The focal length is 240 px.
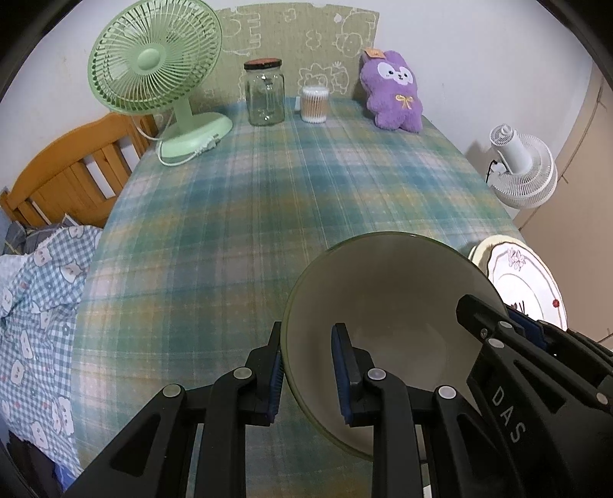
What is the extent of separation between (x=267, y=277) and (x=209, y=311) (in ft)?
0.23

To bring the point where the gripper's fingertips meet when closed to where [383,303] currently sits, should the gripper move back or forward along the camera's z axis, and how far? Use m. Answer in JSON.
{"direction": "forward", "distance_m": 0.022}

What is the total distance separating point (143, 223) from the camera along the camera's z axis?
0.890 feet

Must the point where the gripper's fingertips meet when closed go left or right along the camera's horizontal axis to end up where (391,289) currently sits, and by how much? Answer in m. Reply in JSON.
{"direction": "right", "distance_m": 0.055}

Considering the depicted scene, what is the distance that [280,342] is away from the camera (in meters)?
0.10

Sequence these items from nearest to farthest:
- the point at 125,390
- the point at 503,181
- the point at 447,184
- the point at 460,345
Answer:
the point at 460,345 → the point at 125,390 → the point at 447,184 → the point at 503,181

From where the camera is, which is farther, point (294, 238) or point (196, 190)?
point (196, 190)

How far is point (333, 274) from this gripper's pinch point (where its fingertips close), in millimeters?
34

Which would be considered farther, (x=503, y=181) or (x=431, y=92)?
(x=503, y=181)

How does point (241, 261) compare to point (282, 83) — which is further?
point (282, 83)

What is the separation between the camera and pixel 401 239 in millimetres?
135

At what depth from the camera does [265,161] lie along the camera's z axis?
33.8cm

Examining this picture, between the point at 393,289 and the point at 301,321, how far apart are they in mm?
72

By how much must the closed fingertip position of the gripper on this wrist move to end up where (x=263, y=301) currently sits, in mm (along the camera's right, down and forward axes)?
(-44, -2, 92)

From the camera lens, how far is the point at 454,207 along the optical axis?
305 mm

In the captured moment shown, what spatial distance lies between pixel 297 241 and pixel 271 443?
206 millimetres

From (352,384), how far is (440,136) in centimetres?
59.4

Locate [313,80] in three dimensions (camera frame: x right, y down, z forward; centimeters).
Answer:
(1.0, -44.8, 43.4)

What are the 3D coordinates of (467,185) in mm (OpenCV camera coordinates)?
(290, -149, 342)

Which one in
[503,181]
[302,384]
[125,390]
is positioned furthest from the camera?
[503,181]

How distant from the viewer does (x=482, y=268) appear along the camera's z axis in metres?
0.19

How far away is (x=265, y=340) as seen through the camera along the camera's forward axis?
0.20 metres

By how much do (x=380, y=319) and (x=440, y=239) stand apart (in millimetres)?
183

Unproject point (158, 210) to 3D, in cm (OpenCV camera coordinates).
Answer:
(-21.8, -8.1, 28.3)

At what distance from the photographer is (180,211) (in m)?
0.28

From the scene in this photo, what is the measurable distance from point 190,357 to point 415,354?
19.3 centimetres

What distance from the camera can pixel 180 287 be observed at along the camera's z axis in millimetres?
225
